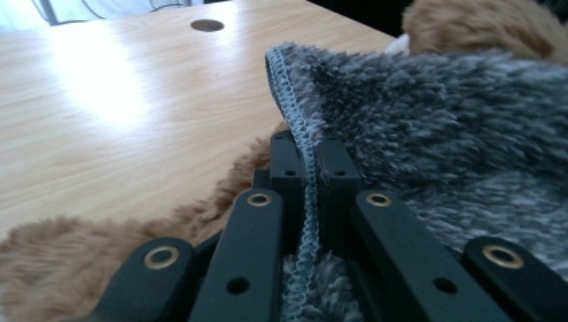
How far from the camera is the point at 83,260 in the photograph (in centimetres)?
16.6

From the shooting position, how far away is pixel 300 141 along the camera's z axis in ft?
0.339

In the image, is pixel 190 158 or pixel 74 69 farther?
pixel 74 69

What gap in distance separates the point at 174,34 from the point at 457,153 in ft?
1.314

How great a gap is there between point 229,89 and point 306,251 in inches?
10.24

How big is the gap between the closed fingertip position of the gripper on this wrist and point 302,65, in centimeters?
4.5

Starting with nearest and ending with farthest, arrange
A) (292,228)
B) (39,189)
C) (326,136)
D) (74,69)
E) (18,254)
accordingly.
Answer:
(292,228)
(326,136)
(18,254)
(39,189)
(74,69)

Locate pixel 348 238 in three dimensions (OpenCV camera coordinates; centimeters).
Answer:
(1.9, 2.2, 8.3)

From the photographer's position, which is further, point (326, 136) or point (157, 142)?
point (157, 142)

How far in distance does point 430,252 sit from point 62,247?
0.653ft

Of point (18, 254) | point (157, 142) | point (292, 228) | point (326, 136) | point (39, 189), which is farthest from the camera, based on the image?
point (157, 142)

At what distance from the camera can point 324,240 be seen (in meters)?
0.087

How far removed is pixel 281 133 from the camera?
0.380ft

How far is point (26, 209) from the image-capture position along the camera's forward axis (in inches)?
7.31

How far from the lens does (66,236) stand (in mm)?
176

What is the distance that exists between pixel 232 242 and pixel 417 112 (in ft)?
0.314

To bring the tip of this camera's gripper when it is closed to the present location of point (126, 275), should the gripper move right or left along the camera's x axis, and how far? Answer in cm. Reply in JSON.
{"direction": "left", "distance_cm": 4.1}

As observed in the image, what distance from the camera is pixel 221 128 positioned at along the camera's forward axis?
26.6cm

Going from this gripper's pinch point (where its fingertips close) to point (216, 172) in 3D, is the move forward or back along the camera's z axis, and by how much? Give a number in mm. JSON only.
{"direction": "forward", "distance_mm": 114}

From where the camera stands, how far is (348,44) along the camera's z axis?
445 mm

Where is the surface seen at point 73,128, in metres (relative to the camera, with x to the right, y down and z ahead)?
(-0.178, -0.027, 0.244)

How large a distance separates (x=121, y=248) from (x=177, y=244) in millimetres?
135

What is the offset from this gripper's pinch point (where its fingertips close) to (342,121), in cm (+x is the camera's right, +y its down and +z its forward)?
(1.5, -2.3, 1.1)

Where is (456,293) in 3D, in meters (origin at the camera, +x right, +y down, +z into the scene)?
(0.029, 0.022, 0.048)

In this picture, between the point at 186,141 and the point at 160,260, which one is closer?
the point at 160,260

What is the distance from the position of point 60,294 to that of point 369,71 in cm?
19.0

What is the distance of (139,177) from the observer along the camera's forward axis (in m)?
0.214
